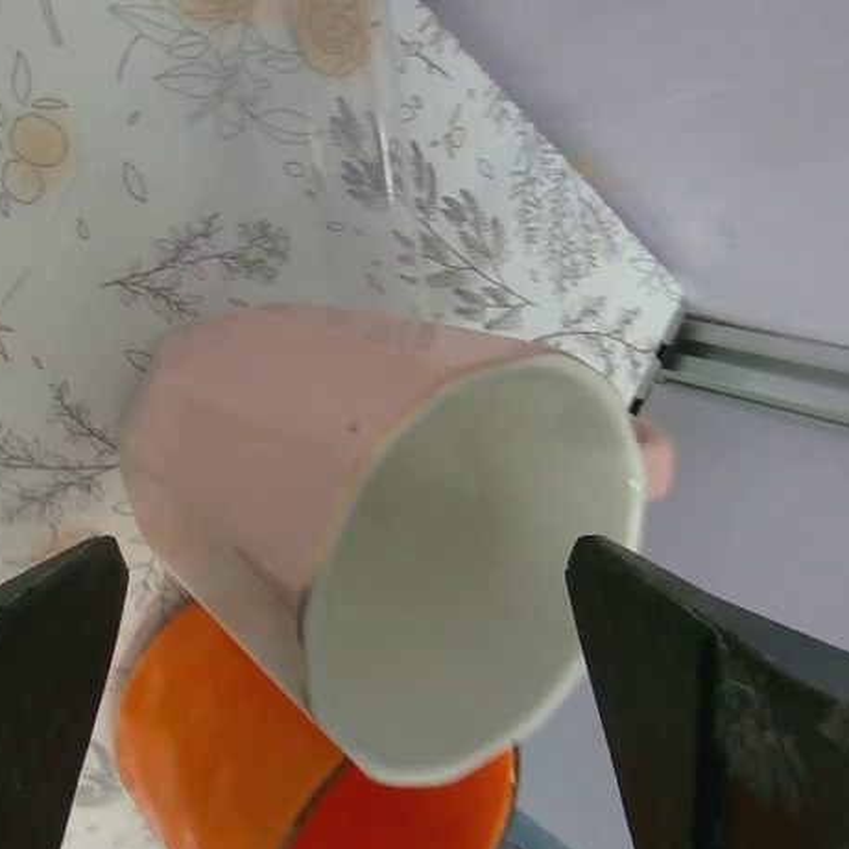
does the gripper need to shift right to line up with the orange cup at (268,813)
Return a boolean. False
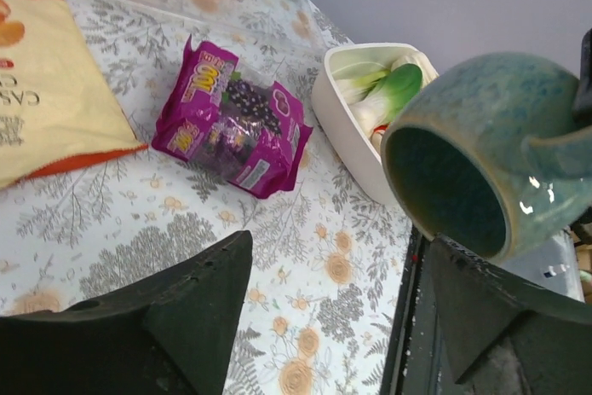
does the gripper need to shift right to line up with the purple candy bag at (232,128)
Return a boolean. False
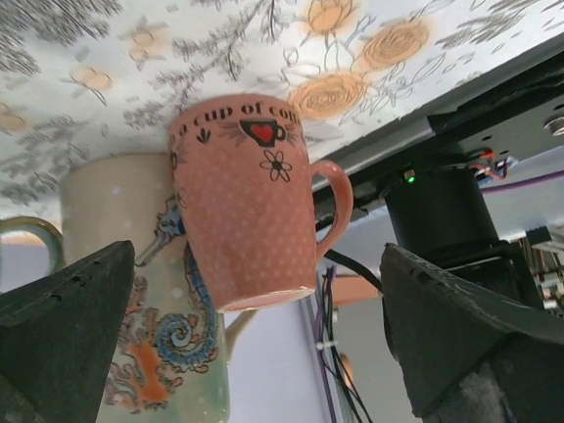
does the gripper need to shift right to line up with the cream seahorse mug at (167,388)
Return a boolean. False
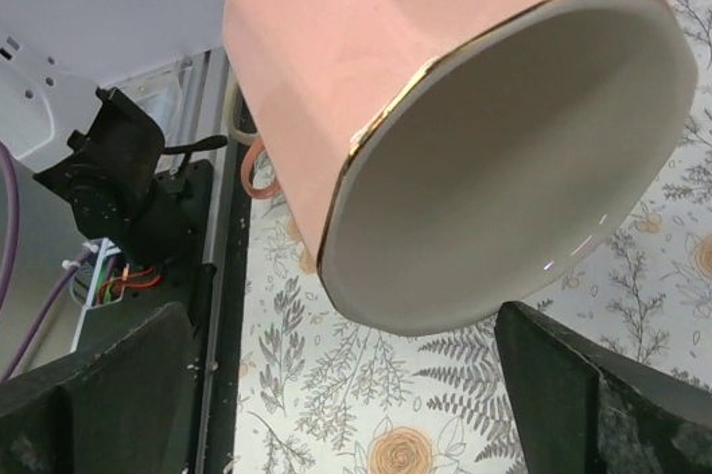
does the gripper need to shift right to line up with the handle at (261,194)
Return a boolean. False
